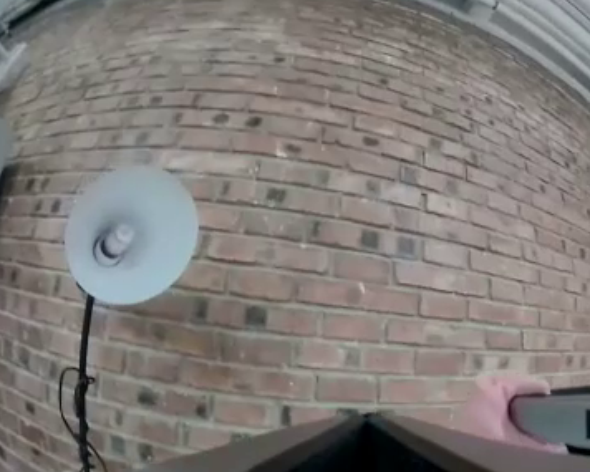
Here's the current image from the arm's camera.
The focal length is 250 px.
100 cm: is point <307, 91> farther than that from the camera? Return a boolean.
false
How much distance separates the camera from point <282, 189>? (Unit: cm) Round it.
about 52 cm
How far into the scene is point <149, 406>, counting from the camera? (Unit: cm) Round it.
about 38 cm
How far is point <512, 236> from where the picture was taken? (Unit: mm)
about 481 mm
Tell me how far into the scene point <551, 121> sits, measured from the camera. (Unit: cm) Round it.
about 66 cm
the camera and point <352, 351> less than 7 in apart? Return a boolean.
false
